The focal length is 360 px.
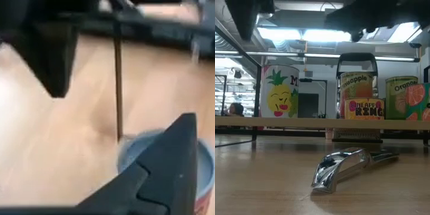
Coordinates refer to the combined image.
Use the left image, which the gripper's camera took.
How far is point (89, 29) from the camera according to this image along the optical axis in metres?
0.62

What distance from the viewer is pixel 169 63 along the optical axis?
548 millimetres

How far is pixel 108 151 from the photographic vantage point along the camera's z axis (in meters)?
0.42

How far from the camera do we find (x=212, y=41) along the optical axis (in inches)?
22.23

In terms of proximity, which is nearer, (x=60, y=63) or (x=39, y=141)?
(x=60, y=63)

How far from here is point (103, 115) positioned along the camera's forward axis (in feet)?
1.54

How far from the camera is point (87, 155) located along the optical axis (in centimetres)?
42.0

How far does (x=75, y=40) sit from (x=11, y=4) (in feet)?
0.27

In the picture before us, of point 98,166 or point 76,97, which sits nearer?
point 98,166

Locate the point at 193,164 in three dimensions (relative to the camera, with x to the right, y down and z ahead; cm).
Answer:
(1.8, 1.2, 7.7)

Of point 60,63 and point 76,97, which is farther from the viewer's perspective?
point 76,97

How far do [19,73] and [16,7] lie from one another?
400 mm

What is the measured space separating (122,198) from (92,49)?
539 mm

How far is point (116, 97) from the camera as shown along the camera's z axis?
1.623ft

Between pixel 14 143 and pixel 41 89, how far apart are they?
9.6cm

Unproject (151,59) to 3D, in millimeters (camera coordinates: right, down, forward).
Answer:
(69, -74, 561)

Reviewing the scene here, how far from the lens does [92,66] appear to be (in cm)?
55.4

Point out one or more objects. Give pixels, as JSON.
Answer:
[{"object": "blue-topped can", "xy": [205, 175]}]
